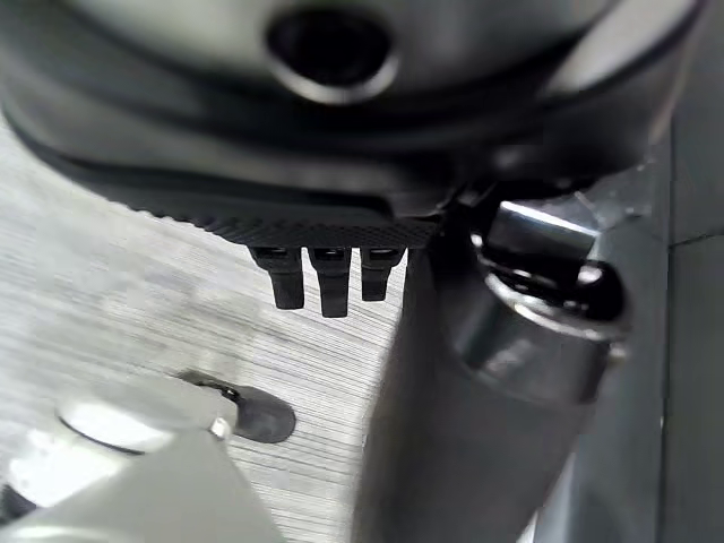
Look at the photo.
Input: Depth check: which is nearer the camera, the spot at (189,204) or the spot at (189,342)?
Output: The spot at (189,204)
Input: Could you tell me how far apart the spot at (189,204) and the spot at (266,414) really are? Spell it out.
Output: Fifty-two centimetres
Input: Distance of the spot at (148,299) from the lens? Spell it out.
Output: Forty-nine centimetres
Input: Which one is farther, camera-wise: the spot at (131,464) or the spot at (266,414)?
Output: The spot at (266,414)
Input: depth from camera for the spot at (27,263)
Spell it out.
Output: Forty-four centimetres
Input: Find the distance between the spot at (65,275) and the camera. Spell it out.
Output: Forty-six centimetres
